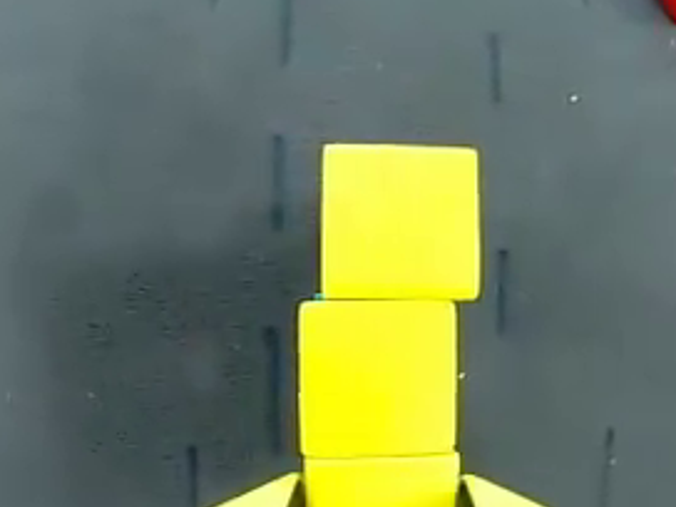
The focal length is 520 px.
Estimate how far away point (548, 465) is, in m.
0.190
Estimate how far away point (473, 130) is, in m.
0.193
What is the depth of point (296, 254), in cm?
18.8
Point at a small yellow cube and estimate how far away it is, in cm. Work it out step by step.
Position in the image: (381, 386)
Opposite edges: (299, 380), (456, 380)
Apparent size = 456 - 299 = 157 px
Physical size: about 3.0 cm
Depth = focal length * physical size / apparent size = 520 * 3.0 / 157 = 9.9 cm
